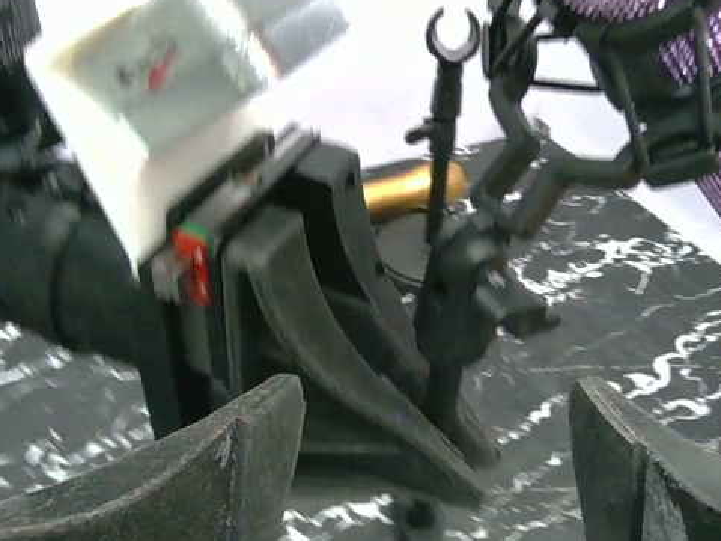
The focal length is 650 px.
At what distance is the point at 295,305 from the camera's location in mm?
171

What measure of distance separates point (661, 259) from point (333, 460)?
530 millimetres

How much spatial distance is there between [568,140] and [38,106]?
29.01 inches

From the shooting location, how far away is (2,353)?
538 mm

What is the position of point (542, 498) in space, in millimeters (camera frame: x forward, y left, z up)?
(426, -124, -156)

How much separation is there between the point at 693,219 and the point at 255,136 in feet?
2.03

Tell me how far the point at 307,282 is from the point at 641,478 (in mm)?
109

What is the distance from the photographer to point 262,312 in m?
0.17

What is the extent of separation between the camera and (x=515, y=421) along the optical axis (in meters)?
0.48

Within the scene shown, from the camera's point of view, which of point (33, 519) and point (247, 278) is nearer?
point (33, 519)

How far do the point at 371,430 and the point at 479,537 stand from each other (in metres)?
0.25

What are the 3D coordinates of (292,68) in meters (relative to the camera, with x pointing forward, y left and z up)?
(0.136, 0.013, 0.040)

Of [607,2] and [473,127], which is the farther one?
[473,127]

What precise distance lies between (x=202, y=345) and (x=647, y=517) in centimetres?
13.0

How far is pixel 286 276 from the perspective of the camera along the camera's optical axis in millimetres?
167

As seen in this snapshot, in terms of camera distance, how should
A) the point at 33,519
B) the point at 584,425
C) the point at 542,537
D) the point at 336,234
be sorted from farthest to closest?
the point at 542,537 → the point at 336,234 → the point at 584,425 → the point at 33,519

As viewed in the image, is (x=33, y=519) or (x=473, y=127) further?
(x=473, y=127)

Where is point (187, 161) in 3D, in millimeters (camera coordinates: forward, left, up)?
(169, 41, 26)

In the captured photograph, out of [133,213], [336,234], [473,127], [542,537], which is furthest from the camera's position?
[473,127]

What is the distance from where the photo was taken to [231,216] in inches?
6.56

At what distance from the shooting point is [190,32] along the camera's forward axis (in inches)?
5.21

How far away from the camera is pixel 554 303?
0.58 metres

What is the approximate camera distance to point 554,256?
639 mm
